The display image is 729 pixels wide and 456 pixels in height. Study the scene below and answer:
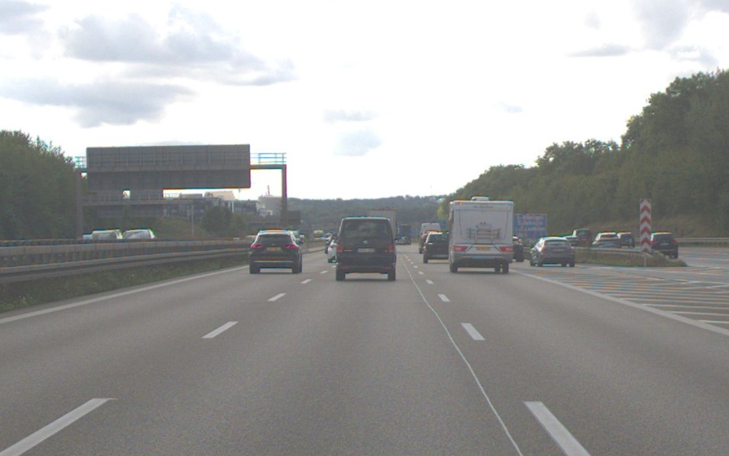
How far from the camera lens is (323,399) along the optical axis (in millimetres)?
20407

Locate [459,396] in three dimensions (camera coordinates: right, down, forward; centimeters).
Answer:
(87, 153, 2112)

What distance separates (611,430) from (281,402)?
3.57 meters

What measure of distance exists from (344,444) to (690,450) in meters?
2.44

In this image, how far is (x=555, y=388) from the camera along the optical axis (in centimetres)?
2218

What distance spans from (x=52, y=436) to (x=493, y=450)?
3.25 m

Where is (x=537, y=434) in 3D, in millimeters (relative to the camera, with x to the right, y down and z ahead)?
(1307, 1543, 17423)

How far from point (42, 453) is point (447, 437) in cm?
318

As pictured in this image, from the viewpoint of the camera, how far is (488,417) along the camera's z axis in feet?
61.7

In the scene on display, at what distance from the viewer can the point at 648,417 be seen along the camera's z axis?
19043mm

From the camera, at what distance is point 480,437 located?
1703 centimetres

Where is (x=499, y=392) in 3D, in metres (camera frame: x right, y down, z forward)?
(1.26, 1.54, 21.72)

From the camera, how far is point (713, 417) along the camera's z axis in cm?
1907

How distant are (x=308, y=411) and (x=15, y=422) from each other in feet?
8.37

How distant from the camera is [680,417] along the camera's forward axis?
19061mm

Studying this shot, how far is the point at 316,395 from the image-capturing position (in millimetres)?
21102

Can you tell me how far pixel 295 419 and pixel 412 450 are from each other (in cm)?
287

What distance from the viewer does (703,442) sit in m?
16.8
